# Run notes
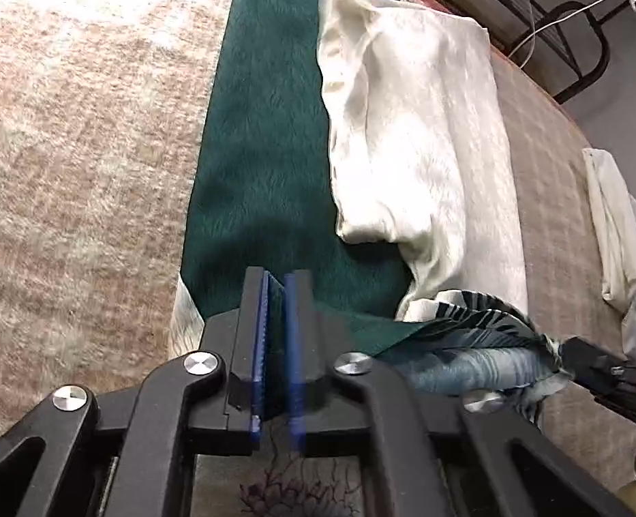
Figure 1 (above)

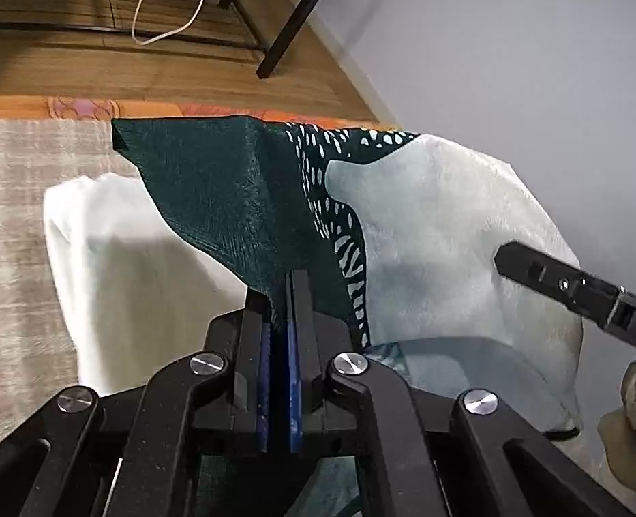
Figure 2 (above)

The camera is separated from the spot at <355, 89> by 1199 mm.
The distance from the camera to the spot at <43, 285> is 166 mm.
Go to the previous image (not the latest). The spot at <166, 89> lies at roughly 176 mm from the camera.
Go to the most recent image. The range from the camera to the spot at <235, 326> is 101 mm.
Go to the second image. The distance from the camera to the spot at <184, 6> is 911 mm.
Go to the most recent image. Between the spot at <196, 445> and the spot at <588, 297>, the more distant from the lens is the spot at <588, 297>.
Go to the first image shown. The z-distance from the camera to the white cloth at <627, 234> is 354 mm.
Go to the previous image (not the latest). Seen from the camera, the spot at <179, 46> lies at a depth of 185 mm.
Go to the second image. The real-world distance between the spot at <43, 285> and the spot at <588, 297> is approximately 263 mm.
